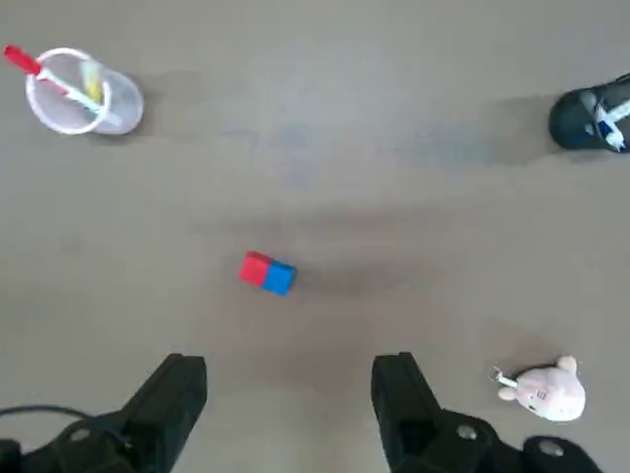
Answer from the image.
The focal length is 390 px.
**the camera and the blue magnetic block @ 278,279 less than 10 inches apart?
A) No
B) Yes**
A)

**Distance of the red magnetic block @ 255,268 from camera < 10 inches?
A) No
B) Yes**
A)

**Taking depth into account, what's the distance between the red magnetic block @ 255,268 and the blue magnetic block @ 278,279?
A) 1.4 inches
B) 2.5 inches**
A)

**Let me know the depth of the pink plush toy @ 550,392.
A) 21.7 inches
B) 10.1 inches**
A)

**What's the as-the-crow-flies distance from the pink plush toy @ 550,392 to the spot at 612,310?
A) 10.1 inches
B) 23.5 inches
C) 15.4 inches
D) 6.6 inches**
D)

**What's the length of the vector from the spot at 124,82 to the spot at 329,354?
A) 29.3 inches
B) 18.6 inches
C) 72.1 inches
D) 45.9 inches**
B)

